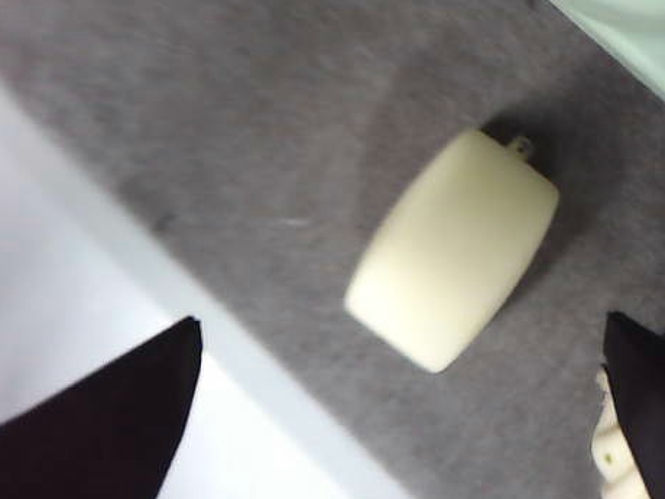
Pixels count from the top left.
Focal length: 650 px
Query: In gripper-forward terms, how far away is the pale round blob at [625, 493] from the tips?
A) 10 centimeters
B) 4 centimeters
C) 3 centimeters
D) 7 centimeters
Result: C)
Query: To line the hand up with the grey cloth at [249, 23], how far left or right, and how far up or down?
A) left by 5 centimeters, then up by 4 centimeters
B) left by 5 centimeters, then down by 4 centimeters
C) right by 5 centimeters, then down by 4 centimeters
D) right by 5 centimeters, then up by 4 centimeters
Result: A)
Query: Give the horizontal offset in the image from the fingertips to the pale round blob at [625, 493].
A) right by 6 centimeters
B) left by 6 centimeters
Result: A)
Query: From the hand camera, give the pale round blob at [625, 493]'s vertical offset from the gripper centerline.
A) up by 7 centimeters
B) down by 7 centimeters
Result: B)
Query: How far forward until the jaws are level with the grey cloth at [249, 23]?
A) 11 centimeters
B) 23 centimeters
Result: A)
